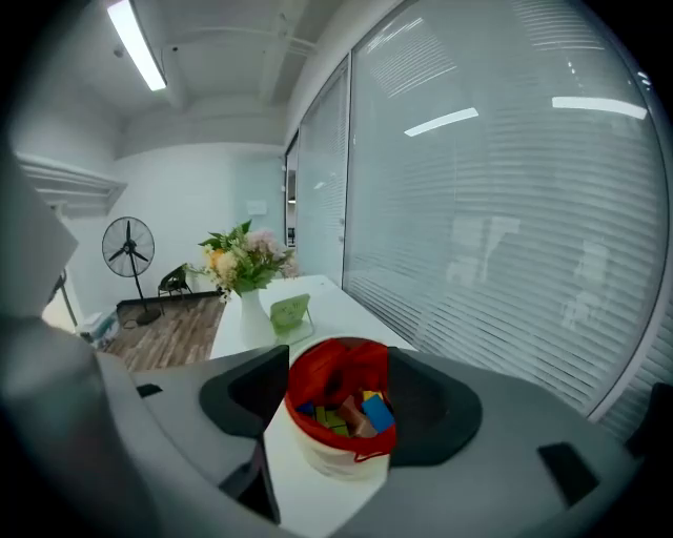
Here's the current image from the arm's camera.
From the lens, the small green card stand seen at <290, 312> is about 48.3 centimeters away.
From the lens, the point at <383, 321> is about 64.6 centimeters away.
From the lens, the point at <466, 263> is about 34.7 centimeters away.
From the lens, the point at <255, 209> is about 220.3 centimeters away.
From the lens, the point at <204, 259> is about 31.4 centimeters away.
From the lens, the point at <265, 247> is about 34.3 centimeters away.
The estimated depth of the point at <416, 277> from the camera is 49.1 centimeters.
From the lens, the point at <430, 306> is about 45.0 centimeters away.
